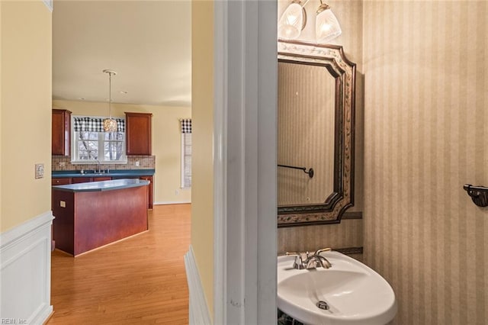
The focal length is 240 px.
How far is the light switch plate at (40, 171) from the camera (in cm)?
178.9
